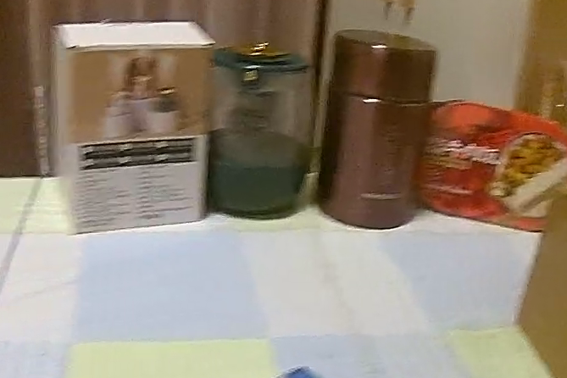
The estimated depth of the red food pack from the camera is 67 cm.
The width of the cardboard box @ <130, 87> is 14 cm.
The brown canister is at a depth of 61 cm.
In real life, the brown canister is about 20 cm long.
The distance from the camera to the cardboard box @ <130, 87> is 54 cm.
